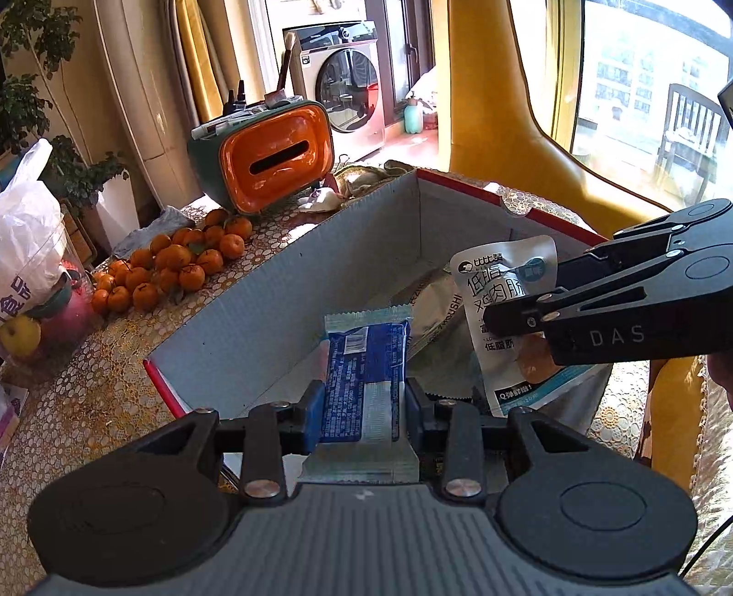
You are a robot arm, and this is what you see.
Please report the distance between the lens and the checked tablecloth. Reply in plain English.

This photo doesn't show any checked tablecloth.

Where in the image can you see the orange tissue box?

275,161

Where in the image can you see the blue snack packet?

364,367

